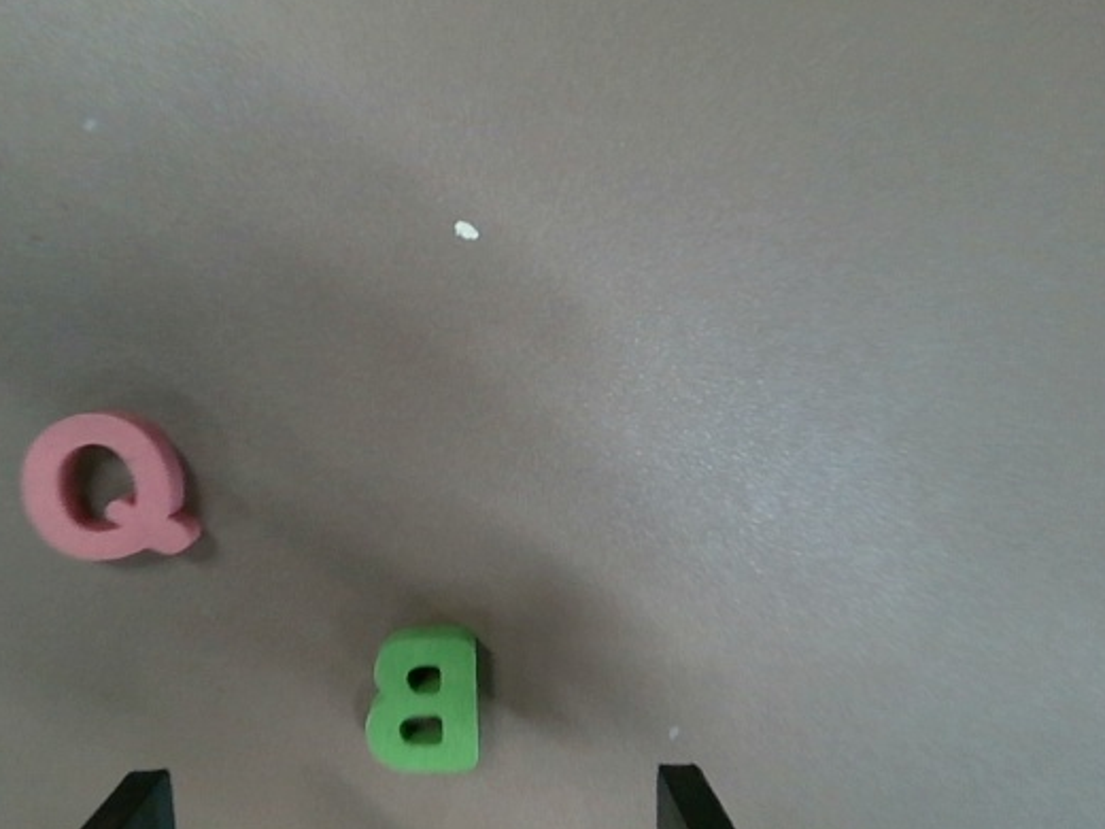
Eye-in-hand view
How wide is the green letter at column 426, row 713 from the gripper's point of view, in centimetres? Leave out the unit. 2.2
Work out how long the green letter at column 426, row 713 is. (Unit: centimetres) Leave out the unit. 3.2
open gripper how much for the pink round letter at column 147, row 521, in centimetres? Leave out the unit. 3.5
